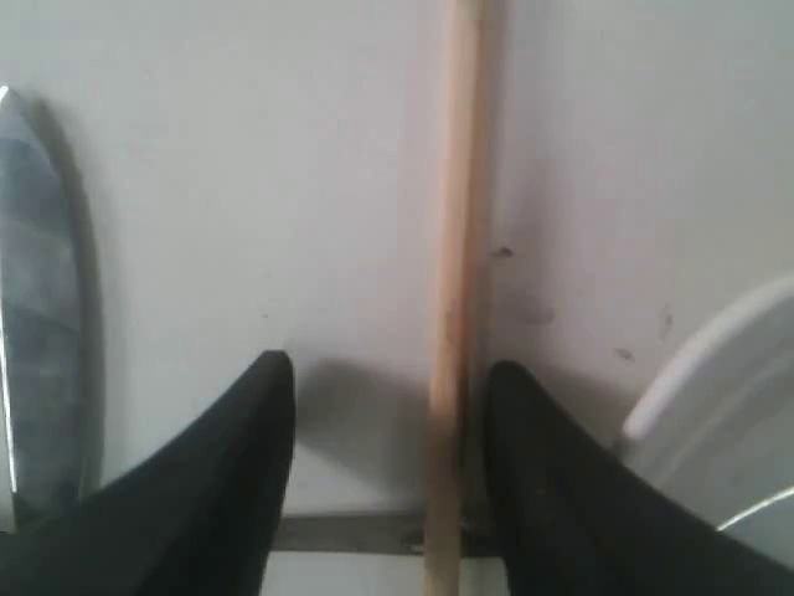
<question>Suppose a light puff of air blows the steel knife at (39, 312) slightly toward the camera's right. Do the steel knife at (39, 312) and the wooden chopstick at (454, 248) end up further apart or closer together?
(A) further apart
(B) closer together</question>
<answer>B</answer>
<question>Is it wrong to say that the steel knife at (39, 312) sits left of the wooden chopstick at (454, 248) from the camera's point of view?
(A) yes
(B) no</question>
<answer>B</answer>
